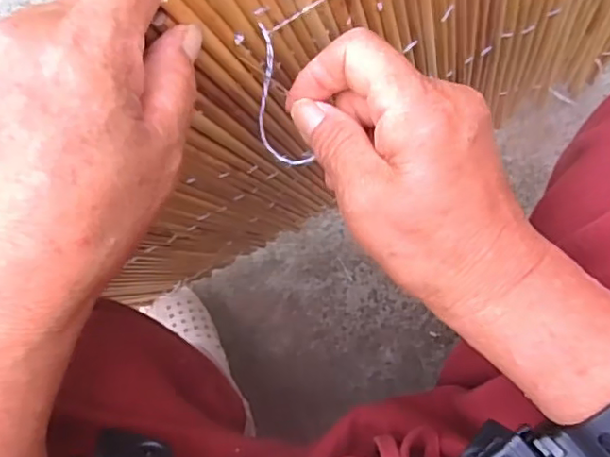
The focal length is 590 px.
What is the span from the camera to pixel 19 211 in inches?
6.58

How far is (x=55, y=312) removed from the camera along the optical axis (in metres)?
0.177

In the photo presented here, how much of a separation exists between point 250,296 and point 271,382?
99mm

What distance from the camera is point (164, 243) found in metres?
0.436

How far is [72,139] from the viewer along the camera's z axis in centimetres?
16.7

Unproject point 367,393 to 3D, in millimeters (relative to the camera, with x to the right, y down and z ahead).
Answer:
(67, 177, 636)

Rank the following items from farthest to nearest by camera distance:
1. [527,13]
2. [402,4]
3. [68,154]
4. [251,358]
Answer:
1. [251,358]
2. [527,13]
3. [402,4]
4. [68,154]

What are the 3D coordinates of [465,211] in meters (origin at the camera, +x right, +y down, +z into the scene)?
(0.060, -0.006, 0.221)

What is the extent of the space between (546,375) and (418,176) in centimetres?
9.0

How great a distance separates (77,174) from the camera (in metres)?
0.170

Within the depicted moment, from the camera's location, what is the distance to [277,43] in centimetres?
26.7

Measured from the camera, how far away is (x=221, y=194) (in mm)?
408

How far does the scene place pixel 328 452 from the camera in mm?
370

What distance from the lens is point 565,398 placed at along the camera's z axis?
224 mm

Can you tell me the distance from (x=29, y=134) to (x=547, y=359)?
193 mm

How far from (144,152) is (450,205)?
0.111 m

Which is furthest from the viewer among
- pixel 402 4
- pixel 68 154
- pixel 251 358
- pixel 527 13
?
pixel 251 358

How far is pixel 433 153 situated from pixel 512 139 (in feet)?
1.531

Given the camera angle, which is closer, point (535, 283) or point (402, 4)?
point (535, 283)

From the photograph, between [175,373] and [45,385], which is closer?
[45,385]

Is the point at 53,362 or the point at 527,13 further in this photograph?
the point at 527,13

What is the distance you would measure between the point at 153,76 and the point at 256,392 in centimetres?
51.4

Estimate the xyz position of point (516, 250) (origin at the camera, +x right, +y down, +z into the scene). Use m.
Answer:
(0.082, 0.009, 0.231)
